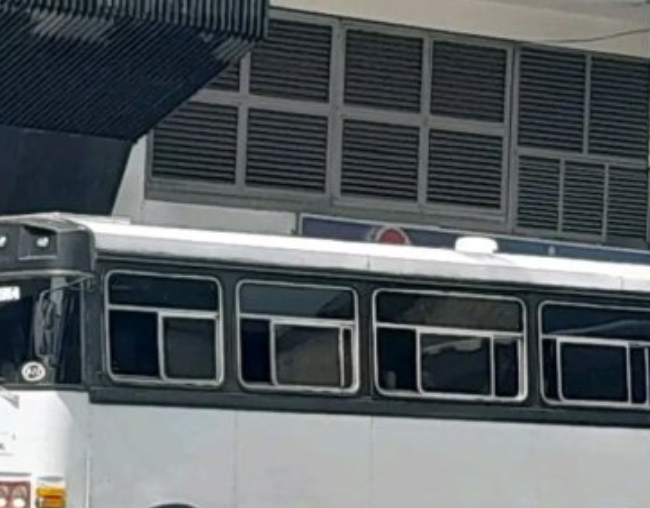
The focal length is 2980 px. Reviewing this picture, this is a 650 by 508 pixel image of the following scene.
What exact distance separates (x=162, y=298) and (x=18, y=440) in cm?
139

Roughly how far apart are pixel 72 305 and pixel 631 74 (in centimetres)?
1291

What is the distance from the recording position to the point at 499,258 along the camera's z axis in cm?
2198

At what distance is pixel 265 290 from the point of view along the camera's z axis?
20.5m

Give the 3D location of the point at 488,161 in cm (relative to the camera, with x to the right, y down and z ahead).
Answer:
(166, -94, 3022)

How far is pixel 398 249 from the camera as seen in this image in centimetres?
2139

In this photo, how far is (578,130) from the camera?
30931 mm

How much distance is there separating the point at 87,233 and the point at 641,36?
12.3 m

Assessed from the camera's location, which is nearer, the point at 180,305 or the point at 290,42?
the point at 180,305

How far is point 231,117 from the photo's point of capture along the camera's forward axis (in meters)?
28.3

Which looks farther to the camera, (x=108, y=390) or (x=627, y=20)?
(x=627, y=20)

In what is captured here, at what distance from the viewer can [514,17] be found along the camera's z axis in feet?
97.6

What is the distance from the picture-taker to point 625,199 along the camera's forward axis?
31.3 m

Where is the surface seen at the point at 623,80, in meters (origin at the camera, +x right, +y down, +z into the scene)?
(3.13, -1.82, 31.19)

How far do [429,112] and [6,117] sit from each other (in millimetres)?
5153

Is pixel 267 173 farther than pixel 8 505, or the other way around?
pixel 267 173

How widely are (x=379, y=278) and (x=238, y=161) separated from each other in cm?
746

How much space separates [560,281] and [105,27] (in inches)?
216

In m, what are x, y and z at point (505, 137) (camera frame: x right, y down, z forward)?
(1.83, -1.18, 30.33)

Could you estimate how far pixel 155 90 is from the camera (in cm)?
2672

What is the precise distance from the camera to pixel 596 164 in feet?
102
